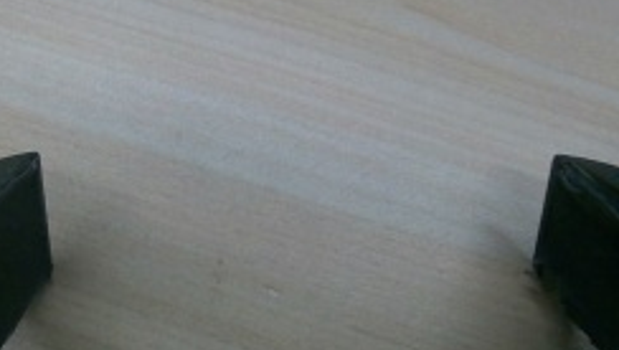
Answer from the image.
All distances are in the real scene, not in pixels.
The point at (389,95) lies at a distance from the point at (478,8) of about 3 cm.
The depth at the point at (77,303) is 9 cm.
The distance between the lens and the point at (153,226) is 10 cm.
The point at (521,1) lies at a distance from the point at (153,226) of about 10 cm.
